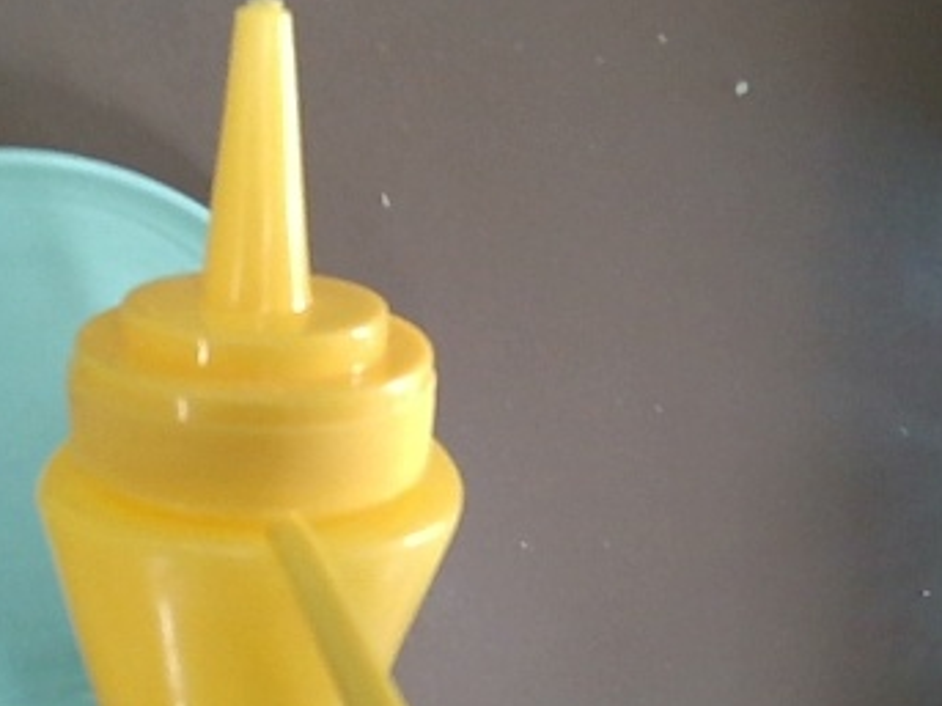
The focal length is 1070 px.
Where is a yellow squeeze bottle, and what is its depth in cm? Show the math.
Pixel: (251, 394)
Edge pixels: (73, 612), (456, 516)
Span in pixels = sqrt((456 - 73)^2 + (612 - 516)^2) = 395 px
Physical span: about 4.3 cm
Distance from the camera = focal length * physical span / span in pixels = 1070 * 4.3 / 395 = 11.6 cm
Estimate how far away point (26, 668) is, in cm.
36.2
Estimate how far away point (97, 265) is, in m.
0.308
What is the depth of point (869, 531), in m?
0.463
